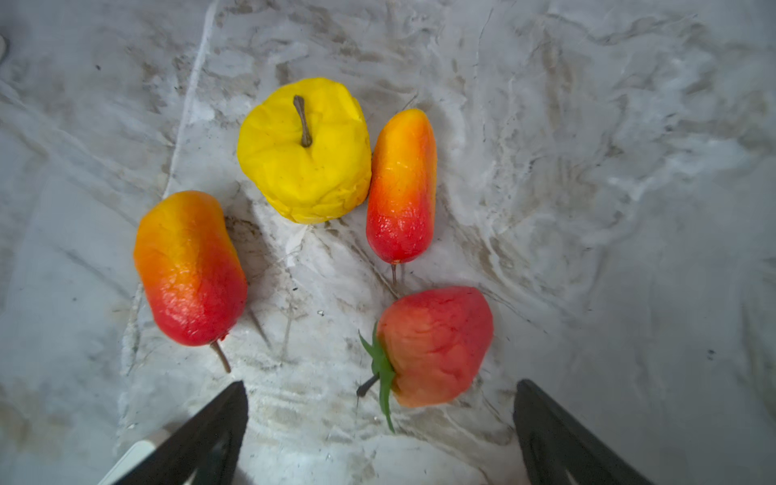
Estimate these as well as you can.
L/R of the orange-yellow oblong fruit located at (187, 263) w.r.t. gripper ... left
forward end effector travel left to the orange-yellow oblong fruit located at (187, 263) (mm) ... 56
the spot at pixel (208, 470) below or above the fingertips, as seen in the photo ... below
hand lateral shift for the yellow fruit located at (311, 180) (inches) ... left: 1.2
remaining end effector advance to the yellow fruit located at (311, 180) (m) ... 0.058
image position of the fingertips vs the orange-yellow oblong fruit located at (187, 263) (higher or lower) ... lower
